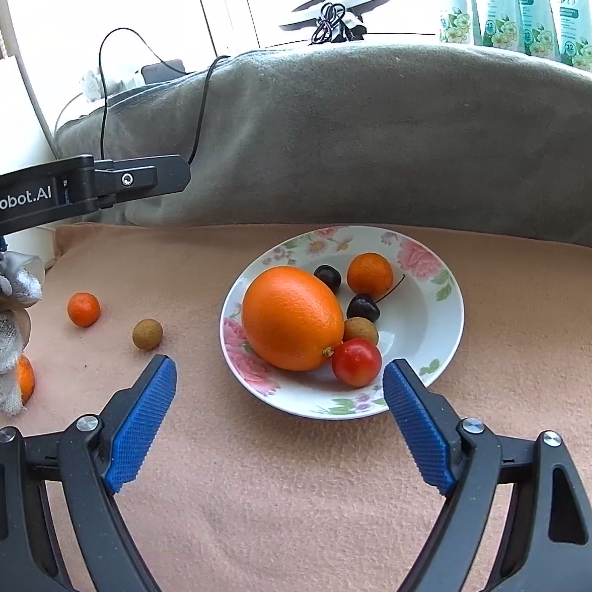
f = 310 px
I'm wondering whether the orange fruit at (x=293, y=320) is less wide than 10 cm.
yes

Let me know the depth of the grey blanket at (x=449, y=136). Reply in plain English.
From the lens, the grey blanket is about 20.5 cm away.

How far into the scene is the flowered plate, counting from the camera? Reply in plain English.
Seen from the camera, the flowered plate lies at a depth of 21.0 cm.

